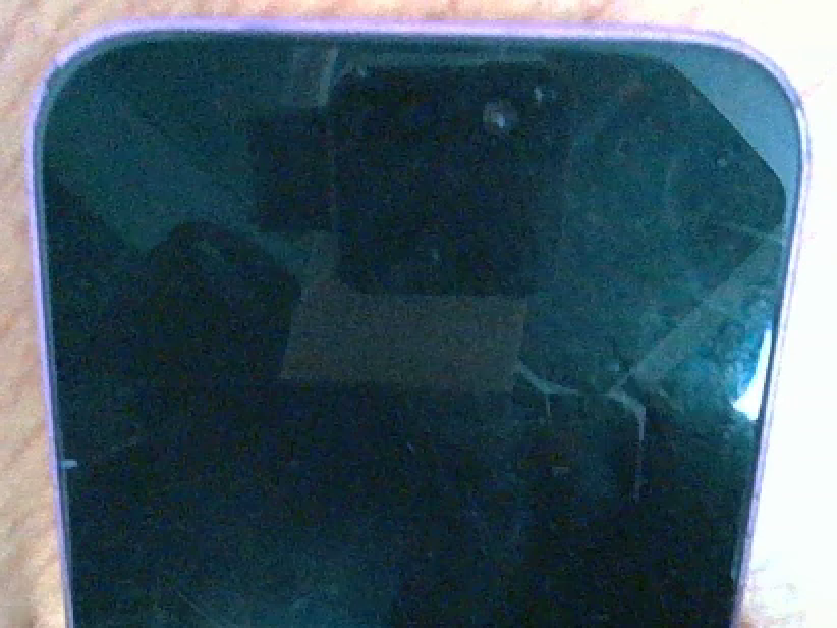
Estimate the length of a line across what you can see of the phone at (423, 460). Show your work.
True size ≈ 7.1 cm
Edge pixels: (56, 460), (758, 460)
Size in the image = 758 - 56 = 702 px
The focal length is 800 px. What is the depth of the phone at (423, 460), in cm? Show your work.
Depth = focal length * true size / size in the image = 800 * 7.1 / 702 = 8.1 cm
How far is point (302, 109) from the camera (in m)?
0.072
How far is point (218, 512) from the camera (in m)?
0.082
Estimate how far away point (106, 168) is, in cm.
7.3
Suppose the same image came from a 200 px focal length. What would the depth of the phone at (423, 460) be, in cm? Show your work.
Depth = focal length * true size / size in the image = 200 * 7.1 / 702 = 2.0 cm
